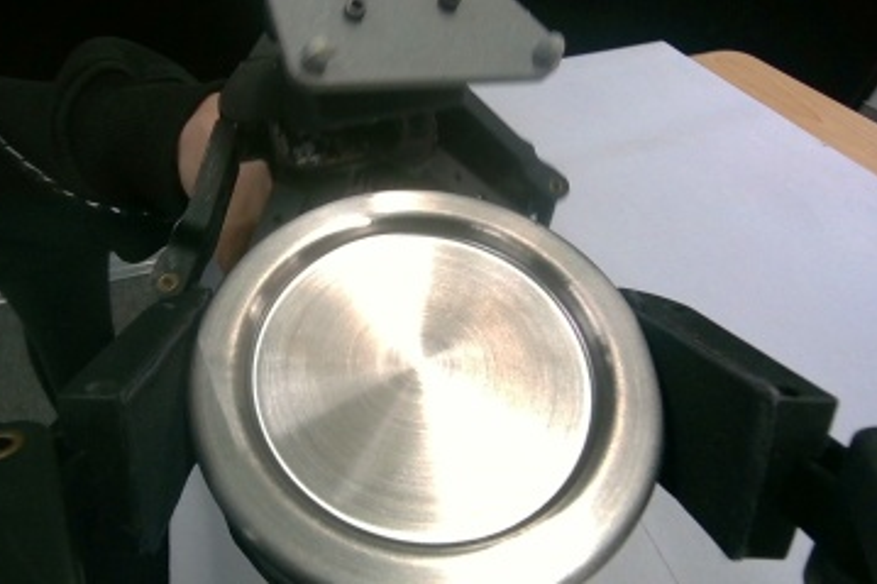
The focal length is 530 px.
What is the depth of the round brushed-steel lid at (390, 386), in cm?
7.5
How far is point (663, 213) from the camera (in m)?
0.364
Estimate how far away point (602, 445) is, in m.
0.070
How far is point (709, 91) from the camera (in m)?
0.467
